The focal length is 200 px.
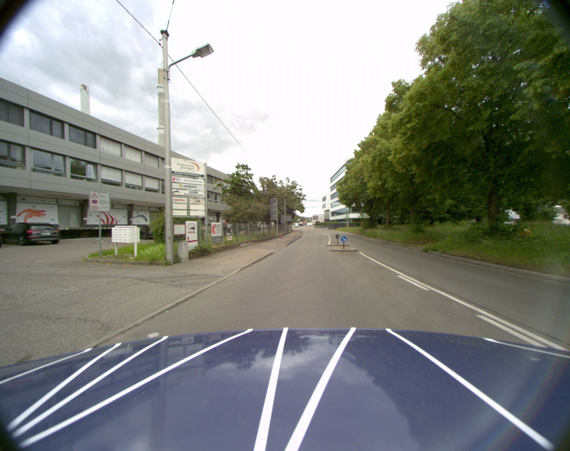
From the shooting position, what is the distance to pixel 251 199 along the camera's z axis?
22.7 meters

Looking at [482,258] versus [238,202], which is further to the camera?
[238,202]

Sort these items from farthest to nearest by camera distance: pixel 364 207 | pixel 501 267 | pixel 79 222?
1. pixel 364 207
2. pixel 79 222
3. pixel 501 267

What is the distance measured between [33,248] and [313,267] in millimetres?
19745

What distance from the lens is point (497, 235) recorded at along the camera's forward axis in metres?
10.2

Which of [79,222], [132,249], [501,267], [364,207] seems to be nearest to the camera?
[501,267]

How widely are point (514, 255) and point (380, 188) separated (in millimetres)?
14497

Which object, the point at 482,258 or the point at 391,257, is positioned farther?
the point at 391,257

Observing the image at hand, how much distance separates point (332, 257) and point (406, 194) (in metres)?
10.1

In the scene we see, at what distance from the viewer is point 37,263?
8.73 meters

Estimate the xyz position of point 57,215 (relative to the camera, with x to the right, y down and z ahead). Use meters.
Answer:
(-22.92, -1.22, 20.08)

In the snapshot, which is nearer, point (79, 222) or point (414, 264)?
point (414, 264)

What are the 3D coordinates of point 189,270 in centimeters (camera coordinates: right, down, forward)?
(-381, 169, 784)

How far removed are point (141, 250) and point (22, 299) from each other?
5.48 meters

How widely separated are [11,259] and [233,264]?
429 inches

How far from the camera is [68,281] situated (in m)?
6.18

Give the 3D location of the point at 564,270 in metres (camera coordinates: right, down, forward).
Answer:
(8.83, 1.34, 6.36)

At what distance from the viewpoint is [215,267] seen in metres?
8.56

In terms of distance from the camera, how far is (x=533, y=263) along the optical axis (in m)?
7.13

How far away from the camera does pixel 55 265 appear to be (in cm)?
827

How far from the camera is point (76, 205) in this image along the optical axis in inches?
848

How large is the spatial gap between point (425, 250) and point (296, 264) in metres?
9.44

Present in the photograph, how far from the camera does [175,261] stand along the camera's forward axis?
825 cm
